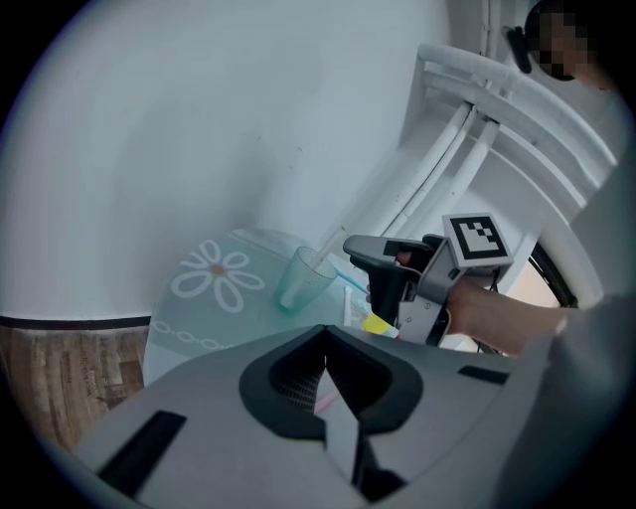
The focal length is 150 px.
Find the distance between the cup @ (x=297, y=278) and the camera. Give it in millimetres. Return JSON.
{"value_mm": 210}
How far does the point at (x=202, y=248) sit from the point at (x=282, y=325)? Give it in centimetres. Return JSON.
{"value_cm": 19.4}
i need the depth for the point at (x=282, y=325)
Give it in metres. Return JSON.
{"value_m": 0.213}
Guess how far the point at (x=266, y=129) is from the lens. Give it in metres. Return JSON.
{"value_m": 0.373}
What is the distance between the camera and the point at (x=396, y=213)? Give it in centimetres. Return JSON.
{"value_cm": 70.3}
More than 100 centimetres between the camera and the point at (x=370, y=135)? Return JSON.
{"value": false}
